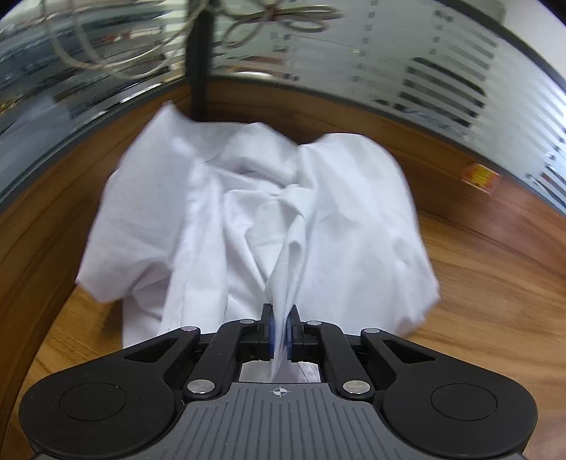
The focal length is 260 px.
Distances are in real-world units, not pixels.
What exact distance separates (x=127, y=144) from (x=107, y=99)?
0.068 meters

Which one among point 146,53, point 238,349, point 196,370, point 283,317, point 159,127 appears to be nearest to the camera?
point 196,370

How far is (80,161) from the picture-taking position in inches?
8.03

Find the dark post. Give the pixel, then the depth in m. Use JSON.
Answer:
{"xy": [200, 60], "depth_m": 0.318}

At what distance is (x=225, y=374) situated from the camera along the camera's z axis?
6.4 centimetres

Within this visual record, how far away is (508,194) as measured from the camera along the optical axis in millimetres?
330

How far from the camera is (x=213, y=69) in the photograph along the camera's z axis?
0.337 meters

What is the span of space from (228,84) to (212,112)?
0.060m

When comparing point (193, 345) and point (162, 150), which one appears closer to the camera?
point (193, 345)

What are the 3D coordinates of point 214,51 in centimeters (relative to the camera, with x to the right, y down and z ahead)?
(-10.2, -28.7, 31.1)

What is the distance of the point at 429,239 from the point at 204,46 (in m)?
0.459

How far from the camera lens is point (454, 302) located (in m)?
0.305

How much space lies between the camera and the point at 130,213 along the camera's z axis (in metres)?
0.179

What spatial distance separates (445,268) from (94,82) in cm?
51.1

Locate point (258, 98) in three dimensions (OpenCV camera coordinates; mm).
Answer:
(-37, -219, 358)

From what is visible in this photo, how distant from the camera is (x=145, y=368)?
0.205 ft

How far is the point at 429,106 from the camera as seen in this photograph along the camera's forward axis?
0.968 ft

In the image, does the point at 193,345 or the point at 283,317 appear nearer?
the point at 193,345
